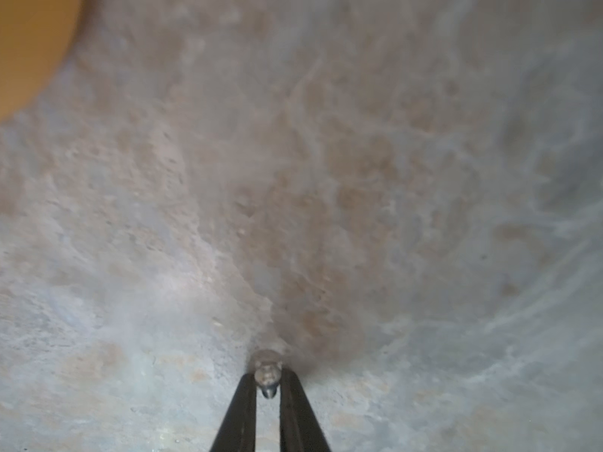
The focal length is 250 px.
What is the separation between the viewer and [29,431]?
106mm

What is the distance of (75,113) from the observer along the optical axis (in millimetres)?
55

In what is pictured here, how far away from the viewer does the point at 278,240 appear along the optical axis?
7.1 centimetres

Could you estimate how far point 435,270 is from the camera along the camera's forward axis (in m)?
0.077

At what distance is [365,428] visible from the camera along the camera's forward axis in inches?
4.14

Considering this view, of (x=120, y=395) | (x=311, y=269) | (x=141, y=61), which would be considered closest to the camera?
(x=141, y=61)

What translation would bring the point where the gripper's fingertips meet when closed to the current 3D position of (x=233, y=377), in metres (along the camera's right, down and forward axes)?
(-0.014, -0.001, 0.000)

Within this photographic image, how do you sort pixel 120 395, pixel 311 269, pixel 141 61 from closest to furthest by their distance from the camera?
1. pixel 141 61
2. pixel 311 269
3. pixel 120 395

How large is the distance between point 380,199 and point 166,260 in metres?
0.063

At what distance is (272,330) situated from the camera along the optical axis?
8.4cm

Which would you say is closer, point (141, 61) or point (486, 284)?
point (141, 61)

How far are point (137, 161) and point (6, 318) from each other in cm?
8.3

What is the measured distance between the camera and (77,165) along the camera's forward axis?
60 mm

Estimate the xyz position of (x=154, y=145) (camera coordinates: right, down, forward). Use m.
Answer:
(-0.036, -0.018, 0.059)

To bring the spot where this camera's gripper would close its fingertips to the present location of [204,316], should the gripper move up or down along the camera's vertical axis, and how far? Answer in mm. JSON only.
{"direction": "up", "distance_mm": 27}

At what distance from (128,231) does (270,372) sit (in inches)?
2.58

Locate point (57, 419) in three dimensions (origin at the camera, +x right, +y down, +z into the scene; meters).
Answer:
(-0.116, 0.086, 0.102)

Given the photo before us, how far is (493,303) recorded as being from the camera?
82mm

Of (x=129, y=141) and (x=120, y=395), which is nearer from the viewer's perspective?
(x=129, y=141)

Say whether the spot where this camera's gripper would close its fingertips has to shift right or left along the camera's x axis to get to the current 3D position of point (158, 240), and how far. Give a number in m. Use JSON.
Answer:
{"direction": "left", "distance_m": 0.030}

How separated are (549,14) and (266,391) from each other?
0.115 m

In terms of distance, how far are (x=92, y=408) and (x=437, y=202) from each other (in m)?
0.154

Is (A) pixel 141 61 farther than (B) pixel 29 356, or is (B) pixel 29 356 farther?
(B) pixel 29 356

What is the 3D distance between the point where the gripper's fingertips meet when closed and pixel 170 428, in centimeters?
5.8

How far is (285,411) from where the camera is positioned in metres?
0.074

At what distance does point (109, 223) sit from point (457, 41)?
0.092 m

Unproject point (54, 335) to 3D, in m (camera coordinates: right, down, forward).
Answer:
(-0.093, 0.038, 0.082)
